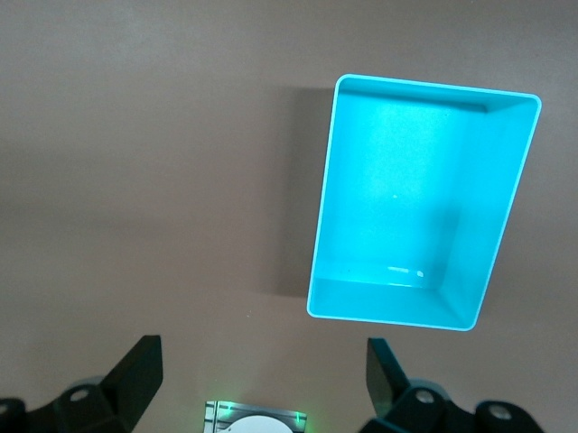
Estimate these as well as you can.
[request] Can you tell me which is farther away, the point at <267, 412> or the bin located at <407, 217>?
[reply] The point at <267, 412>
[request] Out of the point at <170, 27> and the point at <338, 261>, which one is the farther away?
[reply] The point at <338, 261>
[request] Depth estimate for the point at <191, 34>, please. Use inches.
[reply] 19 inches
